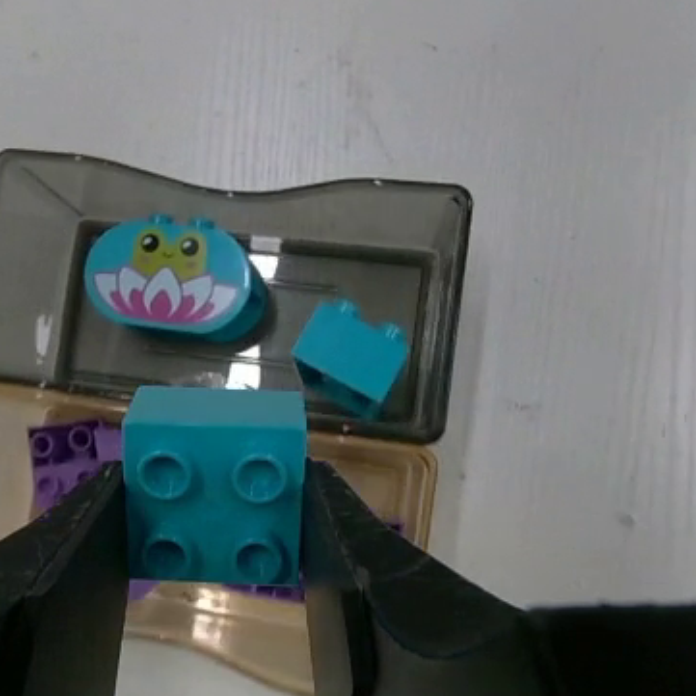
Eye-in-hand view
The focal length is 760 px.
A grasp on the lego at column 349, row 359 requires a jaw opening of about 3.1 centimetres.
Comparing the amber bin and the lego at column 349, row 359, the more distant object is the amber bin.
